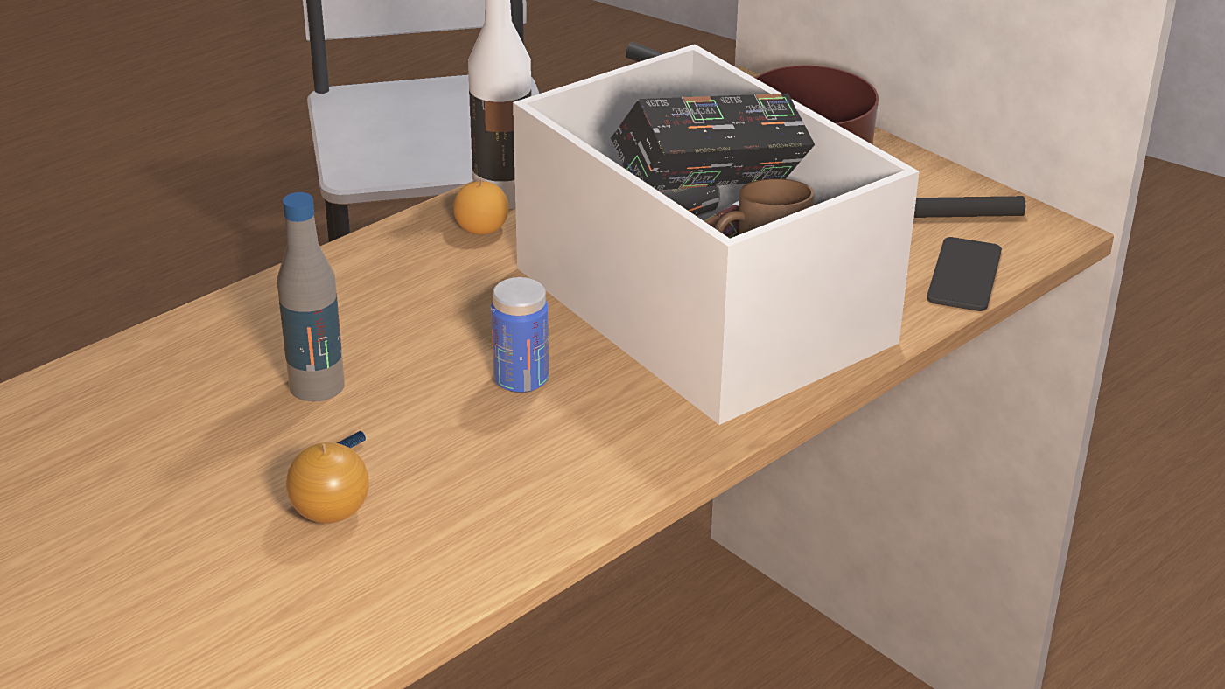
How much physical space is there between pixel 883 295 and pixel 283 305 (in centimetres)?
64.4

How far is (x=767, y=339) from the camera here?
191.0cm

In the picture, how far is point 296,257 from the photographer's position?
186.9cm

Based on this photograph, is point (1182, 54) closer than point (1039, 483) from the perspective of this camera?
No

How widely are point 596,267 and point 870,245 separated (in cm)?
30.4

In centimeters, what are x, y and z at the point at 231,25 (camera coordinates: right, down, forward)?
(-100.6, -84.2, 483.9)

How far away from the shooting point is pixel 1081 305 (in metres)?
2.34

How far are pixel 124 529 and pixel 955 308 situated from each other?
37.71 inches

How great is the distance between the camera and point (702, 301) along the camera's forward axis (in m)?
1.88

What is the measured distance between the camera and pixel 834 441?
9.206 feet

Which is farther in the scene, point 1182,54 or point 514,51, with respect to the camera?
point 1182,54

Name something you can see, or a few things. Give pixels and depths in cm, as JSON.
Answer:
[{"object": "jar", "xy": [520, 335], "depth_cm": 192.3}, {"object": "phone", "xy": [964, 274], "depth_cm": 216.1}]

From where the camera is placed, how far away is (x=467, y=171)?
3.26 m

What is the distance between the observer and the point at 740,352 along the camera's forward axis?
189.3 cm

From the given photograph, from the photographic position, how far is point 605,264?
2.01 m

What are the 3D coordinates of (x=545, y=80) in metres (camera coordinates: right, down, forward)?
(-0.168, -0.663, 4.591)

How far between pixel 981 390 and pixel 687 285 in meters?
0.78
